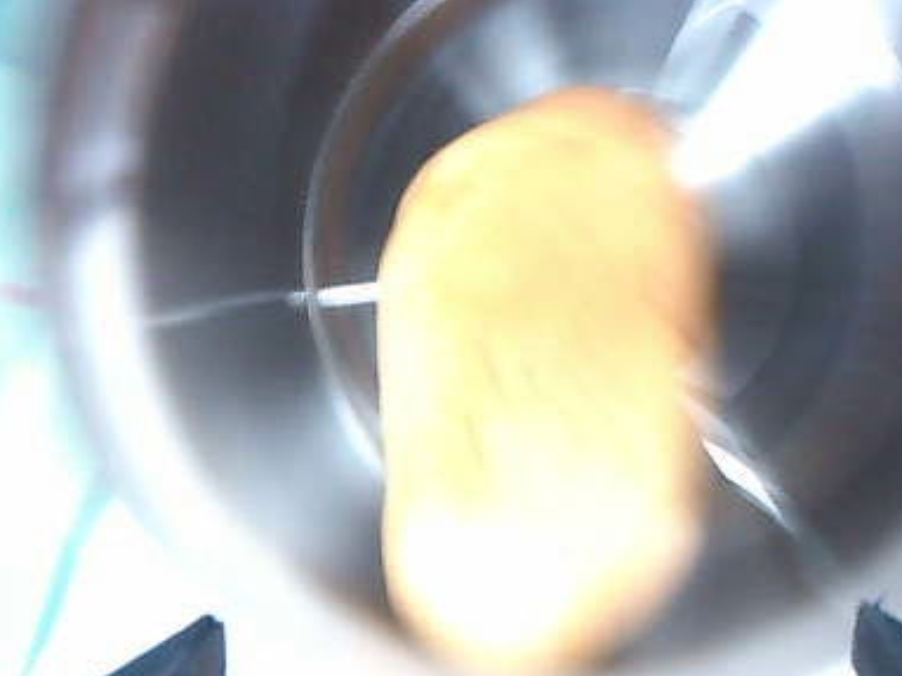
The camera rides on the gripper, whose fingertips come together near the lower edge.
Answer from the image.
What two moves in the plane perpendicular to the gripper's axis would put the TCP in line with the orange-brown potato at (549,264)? right: 1 millimeter / up: 30 millimeters
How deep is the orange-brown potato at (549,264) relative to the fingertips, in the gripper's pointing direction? 60 millimeters
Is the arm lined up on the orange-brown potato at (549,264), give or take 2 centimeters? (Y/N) N
